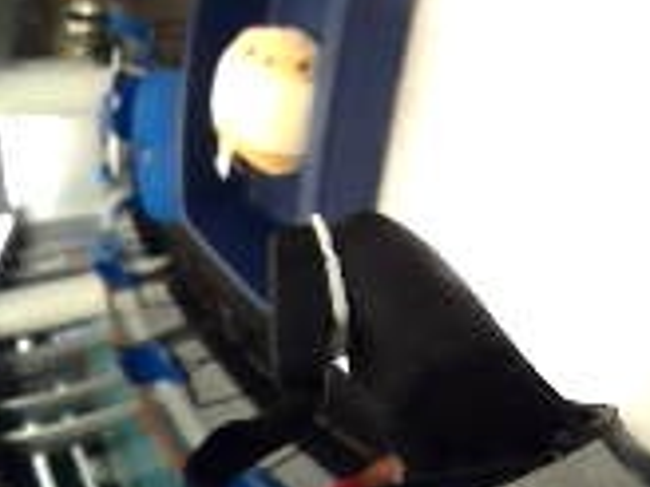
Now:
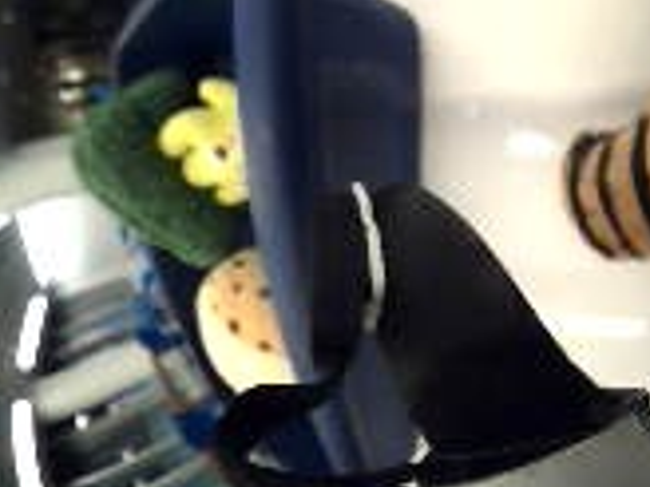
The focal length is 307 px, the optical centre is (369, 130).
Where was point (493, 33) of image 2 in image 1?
out of view
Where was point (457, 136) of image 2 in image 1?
out of view
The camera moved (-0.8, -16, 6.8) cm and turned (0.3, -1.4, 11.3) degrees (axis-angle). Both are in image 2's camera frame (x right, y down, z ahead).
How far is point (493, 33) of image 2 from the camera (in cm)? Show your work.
In image 1: out of view, so can't triangulate
Depth ≈ 14.7 cm
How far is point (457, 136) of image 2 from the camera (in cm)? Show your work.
In image 1: out of view, so can't triangulate
Depth ≈ 16.4 cm
